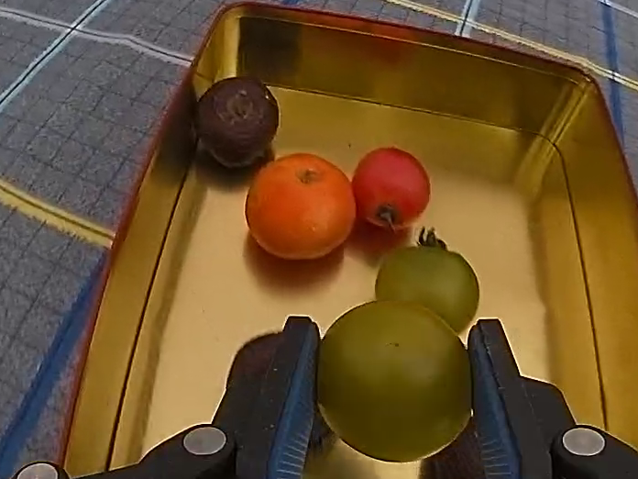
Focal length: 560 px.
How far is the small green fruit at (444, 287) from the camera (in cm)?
19.4
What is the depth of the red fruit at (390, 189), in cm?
22.3
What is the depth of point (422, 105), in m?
0.275
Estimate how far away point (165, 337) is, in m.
0.183
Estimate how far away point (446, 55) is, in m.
0.251
